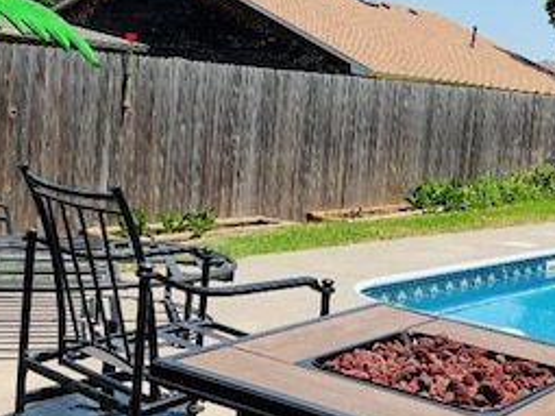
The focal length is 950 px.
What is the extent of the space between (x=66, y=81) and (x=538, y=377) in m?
6.88

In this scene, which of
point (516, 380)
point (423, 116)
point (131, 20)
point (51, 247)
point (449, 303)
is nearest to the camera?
point (516, 380)

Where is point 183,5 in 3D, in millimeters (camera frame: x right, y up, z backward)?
(-1878, 4118, -19413)

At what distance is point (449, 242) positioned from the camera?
10.4m

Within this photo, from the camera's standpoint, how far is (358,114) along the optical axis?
40.4ft

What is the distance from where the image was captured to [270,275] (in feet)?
24.7

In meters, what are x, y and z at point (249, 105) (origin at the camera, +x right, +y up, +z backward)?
(-0.31, 1.16, -10.82)

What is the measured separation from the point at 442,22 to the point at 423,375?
2328 centimetres

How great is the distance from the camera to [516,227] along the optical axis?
1203 centimetres

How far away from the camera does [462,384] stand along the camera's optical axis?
241 centimetres

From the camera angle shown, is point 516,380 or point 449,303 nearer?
point 516,380

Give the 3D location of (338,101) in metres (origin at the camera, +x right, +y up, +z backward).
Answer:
(0.78, 1.35, -11.99)

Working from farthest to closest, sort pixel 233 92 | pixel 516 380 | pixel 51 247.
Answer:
pixel 233 92
pixel 51 247
pixel 516 380

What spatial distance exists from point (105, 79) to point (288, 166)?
9.65ft

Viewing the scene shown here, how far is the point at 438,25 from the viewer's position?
24138mm

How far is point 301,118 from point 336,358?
29.6 feet

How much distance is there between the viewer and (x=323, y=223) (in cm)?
1152

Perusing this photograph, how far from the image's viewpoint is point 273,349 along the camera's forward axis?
8.75 ft

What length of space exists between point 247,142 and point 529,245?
11.1 feet

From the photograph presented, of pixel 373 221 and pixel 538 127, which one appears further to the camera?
pixel 538 127

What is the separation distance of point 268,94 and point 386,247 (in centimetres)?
249

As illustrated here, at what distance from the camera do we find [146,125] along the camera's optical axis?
31.5 ft

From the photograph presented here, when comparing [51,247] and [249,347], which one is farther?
[51,247]
